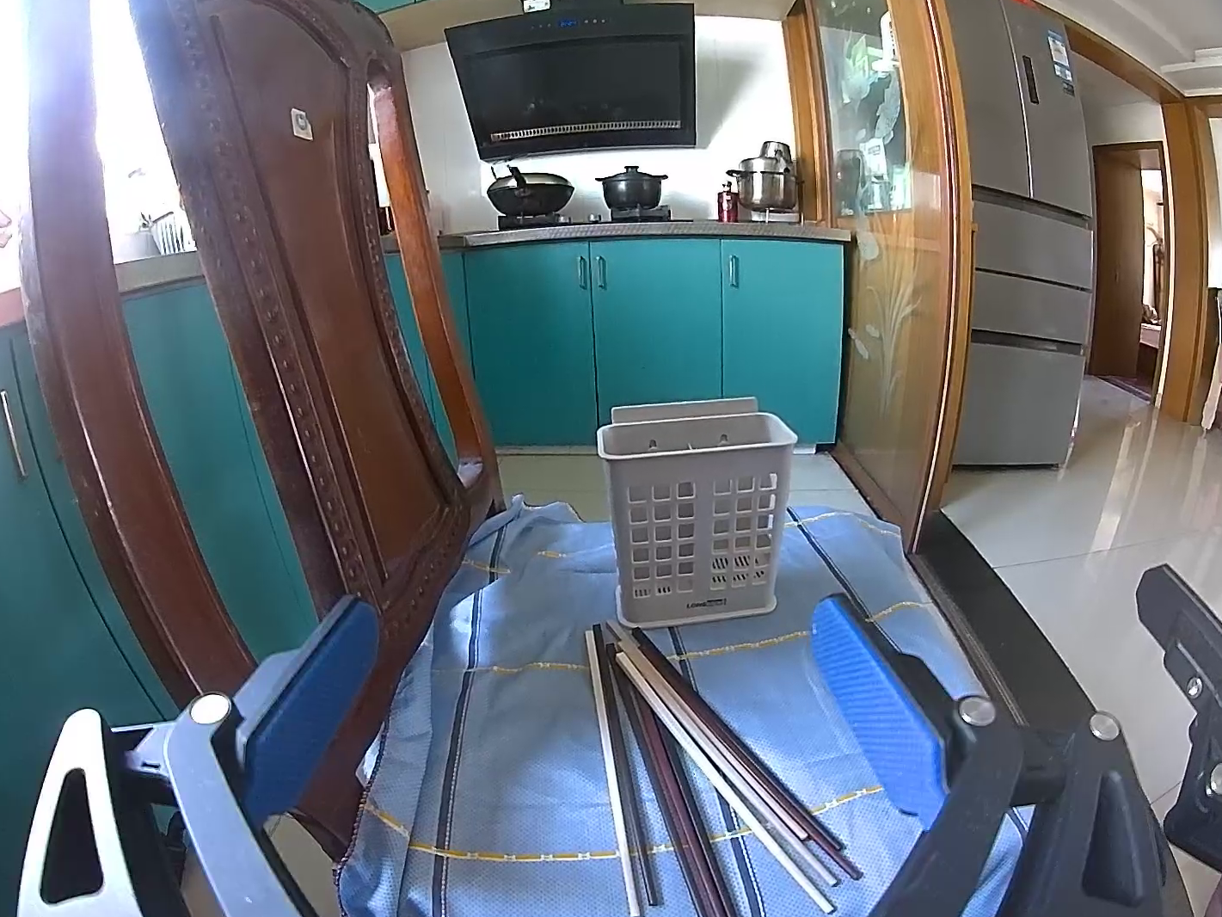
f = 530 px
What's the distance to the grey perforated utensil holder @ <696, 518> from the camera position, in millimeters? 378
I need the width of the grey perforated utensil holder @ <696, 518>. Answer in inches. 5.2
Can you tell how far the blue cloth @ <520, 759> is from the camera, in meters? 0.293
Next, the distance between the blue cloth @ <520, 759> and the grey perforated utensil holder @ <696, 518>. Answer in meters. 0.209
